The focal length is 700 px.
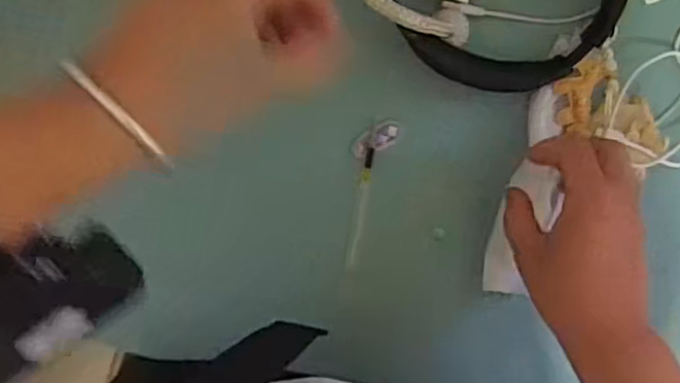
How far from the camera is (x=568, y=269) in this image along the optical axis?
0.39 meters

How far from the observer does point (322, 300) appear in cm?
47.6

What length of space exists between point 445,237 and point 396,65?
0.403 feet

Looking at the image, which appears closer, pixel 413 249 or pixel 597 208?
pixel 597 208

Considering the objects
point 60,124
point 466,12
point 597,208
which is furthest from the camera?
point 466,12

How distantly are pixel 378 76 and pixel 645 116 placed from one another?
0.19m

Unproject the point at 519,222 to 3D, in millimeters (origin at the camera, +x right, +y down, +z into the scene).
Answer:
(112, 20, 426)

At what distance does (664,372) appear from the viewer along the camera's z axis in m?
0.36

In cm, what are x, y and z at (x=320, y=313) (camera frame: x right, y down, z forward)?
(-0.9, 7.7, 47.5)

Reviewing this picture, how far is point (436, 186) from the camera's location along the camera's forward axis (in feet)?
1.59

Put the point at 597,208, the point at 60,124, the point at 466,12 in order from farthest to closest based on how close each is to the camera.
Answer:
the point at 466,12
the point at 597,208
the point at 60,124

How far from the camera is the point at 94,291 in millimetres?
306

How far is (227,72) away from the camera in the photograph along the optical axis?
0.32 meters

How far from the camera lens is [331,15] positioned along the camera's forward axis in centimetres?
34.2

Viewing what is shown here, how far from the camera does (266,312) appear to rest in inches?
18.47

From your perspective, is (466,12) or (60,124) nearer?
(60,124)

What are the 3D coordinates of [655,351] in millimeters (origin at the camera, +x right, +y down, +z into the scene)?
(171, 88, 365)

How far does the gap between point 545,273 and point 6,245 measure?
0.26 meters

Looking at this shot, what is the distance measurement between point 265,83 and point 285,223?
15.9 cm

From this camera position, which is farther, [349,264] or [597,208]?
[349,264]

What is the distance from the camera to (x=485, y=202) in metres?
0.48

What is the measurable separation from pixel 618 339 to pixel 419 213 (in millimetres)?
165

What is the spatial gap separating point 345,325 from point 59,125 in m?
0.24
